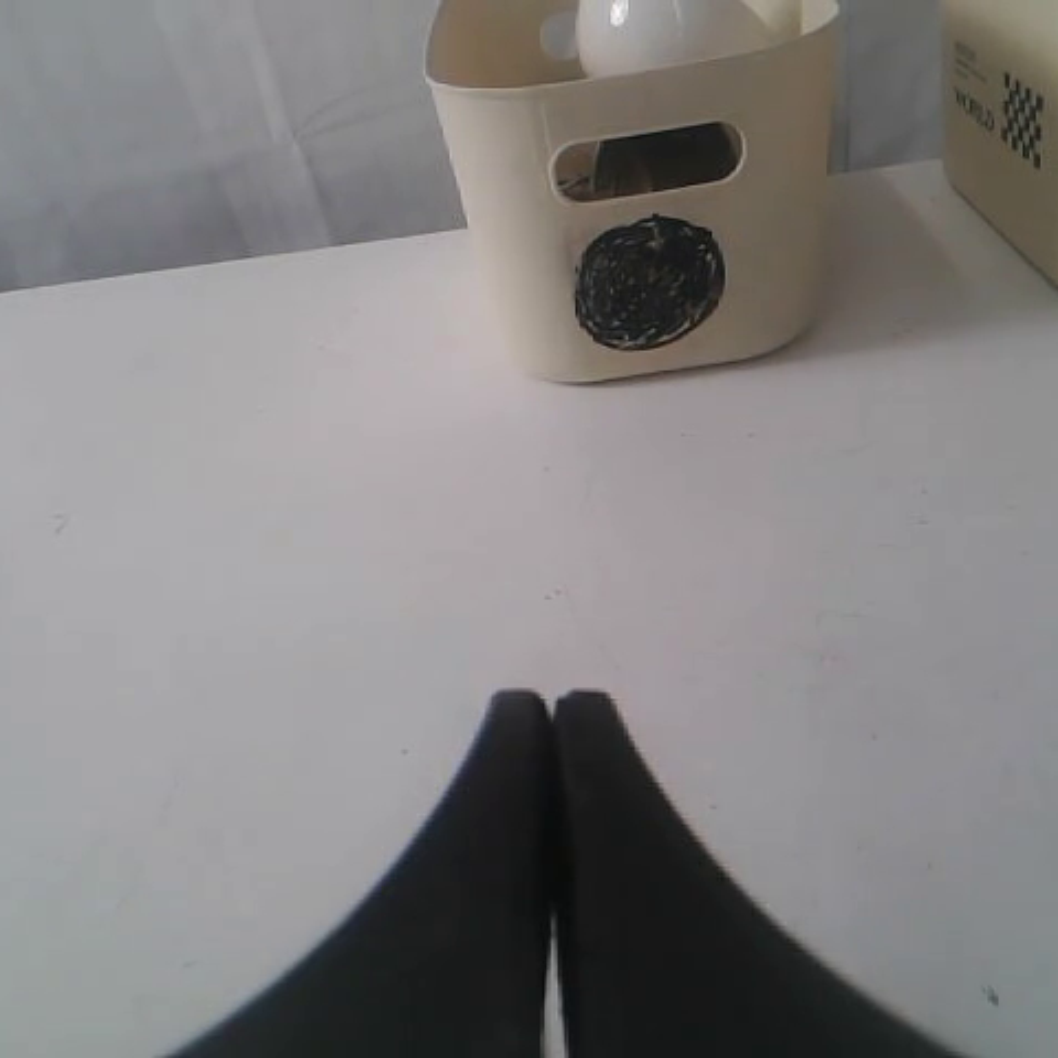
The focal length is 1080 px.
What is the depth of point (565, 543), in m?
0.419
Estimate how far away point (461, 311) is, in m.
0.608
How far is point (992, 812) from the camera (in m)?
0.294
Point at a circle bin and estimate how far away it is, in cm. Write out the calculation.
Pixel: (644, 208)
Opposite edges: (461, 191), (827, 191)
Apparent size = 827 − 461 = 366 px
Actual size ≈ 15.9 cm
Distance = focal length × actual size ÷ apparent size = 1080 × 15.9 ÷ 366 = 46.9 cm
